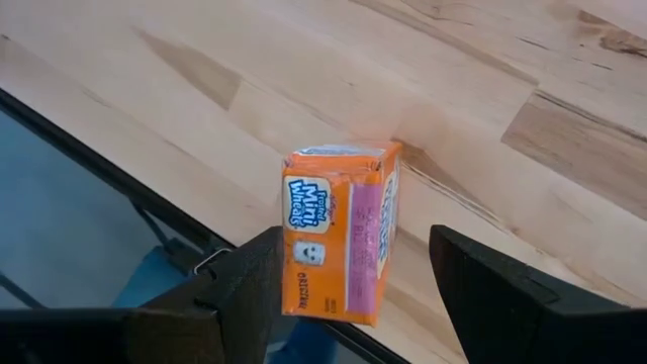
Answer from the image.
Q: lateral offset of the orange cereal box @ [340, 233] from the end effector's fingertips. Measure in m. Left by 0.006 m.
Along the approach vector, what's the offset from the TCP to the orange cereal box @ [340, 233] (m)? ~0.019 m.
